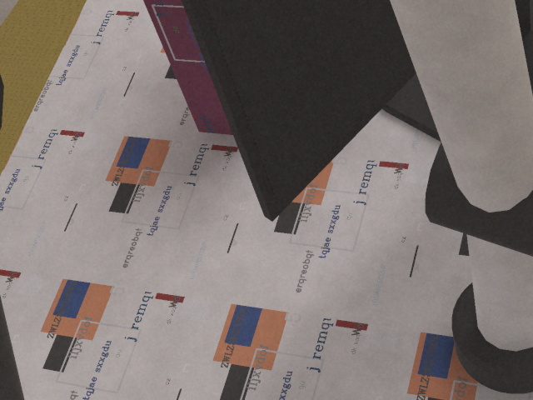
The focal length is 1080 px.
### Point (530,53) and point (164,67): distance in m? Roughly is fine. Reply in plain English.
Close to 0.34 m.

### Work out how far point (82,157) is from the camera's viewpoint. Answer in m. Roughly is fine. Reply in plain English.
Looks like 1.00 m.

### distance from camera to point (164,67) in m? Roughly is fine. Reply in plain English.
1.04 m, roughly.

